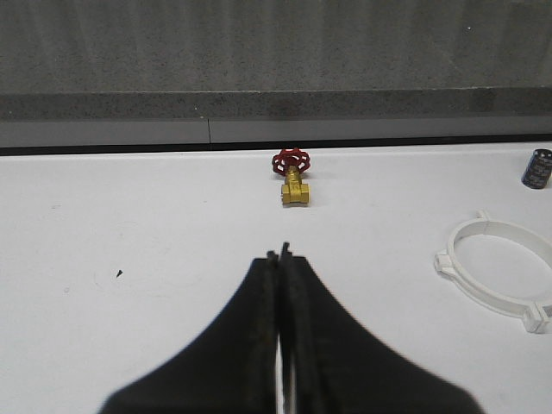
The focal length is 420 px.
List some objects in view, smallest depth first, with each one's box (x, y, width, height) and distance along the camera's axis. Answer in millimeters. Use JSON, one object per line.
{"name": "white plastic ring", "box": [435, 211, 117, 122], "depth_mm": 391}
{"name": "brass valve", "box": [273, 148, 37, 56], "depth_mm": 561}

